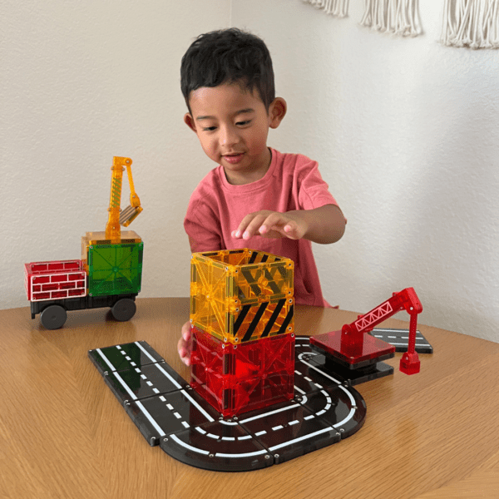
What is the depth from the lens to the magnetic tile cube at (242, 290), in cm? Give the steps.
Edges: (190, 297), (294, 298)
Real size across the line of sight ~ 11.7 cm
Size in the image = sqrt((294 - 190)**2 + (298 - 297)**2) = 104 px
Focal length ~ 460 px
Depth = focal length * real size / size in the image = 460 * 11.7 / 104 = 51.8 cm
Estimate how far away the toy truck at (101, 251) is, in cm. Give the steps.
Edges: (116, 156), (117, 320)
Real size across the line of sight ~ 29.4 cm
Size in the image = sqrt((117 - 116)**2 + (320 - 156)**2) = 164 px
Depth = focal length * real size / size in the image = 460 * 29.4 / 164 = 82.5 cm
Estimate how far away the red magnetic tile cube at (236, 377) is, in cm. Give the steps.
Edges: (191, 371), (294, 371)
Real size across the line of sight ~ 11.8 cm
Size in the image = 294 - 191 = 103 px
Depth = focal length * real size / size in the image = 460 * 11.8 / 103 = 52.7 cm
